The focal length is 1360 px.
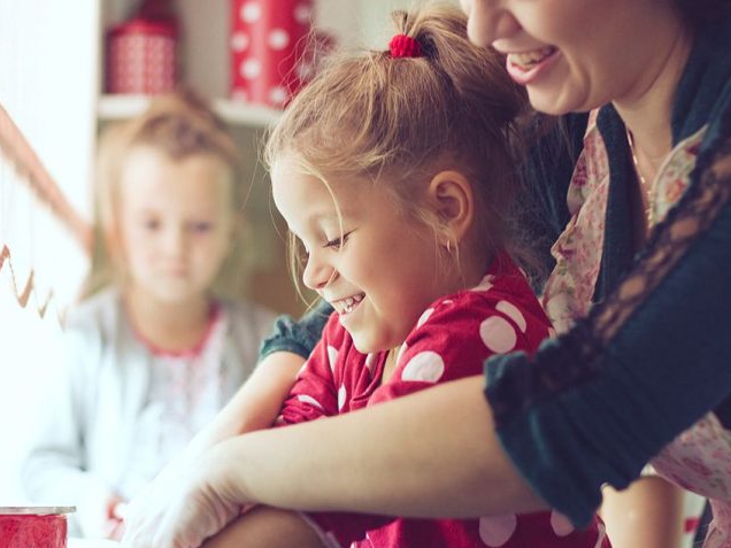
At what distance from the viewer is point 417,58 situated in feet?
3.53

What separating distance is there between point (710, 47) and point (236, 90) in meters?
2.05

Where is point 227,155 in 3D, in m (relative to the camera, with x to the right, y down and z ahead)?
(-0.27, -0.23, 2.64)

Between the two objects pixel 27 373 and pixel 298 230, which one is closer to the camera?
pixel 298 230

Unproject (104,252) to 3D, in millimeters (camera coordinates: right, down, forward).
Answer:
(-567, -47, 2963)

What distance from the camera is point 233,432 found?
106cm

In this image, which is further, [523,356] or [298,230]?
[298,230]

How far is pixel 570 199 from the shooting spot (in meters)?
1.04

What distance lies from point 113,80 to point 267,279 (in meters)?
0.56

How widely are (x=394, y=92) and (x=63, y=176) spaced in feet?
3.66

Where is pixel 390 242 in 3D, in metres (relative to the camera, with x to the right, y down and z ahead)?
(0.02, -0.02, 1.01)

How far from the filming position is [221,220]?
8.73 ft

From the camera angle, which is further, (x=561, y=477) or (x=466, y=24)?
(x=466, y=24)

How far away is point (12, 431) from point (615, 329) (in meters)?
2.08

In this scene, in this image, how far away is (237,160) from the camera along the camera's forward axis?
268 cm

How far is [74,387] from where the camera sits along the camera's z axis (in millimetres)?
2595

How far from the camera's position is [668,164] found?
82 centimetres

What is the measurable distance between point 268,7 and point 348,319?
1.83 metres

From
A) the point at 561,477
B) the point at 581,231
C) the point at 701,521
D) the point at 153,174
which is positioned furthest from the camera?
the point at 153,174

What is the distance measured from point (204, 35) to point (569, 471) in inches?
97.9

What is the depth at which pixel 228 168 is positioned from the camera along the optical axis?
2.65 metres

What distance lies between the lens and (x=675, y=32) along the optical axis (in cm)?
87

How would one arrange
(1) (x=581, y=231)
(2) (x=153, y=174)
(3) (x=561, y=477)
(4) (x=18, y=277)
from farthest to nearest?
(2) (x=153, y=174) → (4) (x=18, y=277) → (1) (x=581, y=231) → (3) (x=561, y=477)
